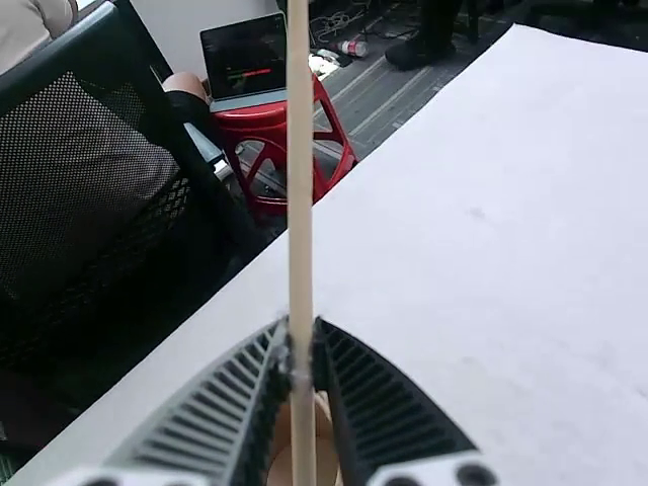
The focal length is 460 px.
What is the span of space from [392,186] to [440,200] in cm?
6.1

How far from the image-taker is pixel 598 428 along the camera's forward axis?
0.330 meters

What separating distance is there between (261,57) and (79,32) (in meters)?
0.873

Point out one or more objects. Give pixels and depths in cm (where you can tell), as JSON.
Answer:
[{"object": "mesh chair", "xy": [92, 203]}, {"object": "laptop", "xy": [244, 56], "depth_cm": 135.5}, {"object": "red stool", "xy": [262, 118], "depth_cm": 127.6}]

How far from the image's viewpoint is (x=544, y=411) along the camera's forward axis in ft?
1.132

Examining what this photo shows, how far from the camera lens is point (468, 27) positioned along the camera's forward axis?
2052 millimetres

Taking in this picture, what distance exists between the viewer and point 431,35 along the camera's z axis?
2075 millimetres

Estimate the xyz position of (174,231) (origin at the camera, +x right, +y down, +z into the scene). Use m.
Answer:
(-0.257, -0.022, 0.781)

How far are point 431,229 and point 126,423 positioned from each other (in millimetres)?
354

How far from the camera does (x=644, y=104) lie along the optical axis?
1.632 ft

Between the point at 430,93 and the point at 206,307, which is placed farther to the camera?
the point at 430,93

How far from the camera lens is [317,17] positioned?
259.4 centimetres

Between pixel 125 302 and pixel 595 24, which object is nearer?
pixel 125 302

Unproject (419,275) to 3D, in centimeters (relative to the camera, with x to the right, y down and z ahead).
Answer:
(9.2, 3.1, 44.3)

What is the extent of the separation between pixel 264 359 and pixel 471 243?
1.235 ft

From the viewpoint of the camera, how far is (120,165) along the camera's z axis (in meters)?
0.661

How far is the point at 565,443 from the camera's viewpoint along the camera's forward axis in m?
0.331

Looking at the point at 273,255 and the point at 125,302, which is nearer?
the point at 273,255
